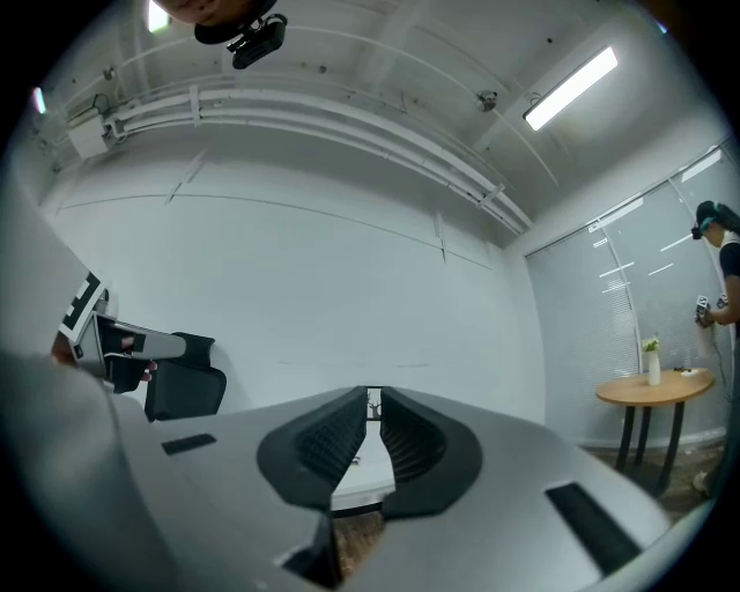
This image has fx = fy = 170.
The distance between the camera and point <488, 349> comes out to 1.5m.
Point <488, 349> lies at a distance from point <237, 165> of about 3.0m.
Point <437, 253> appears at a camera distance of 1.6m.
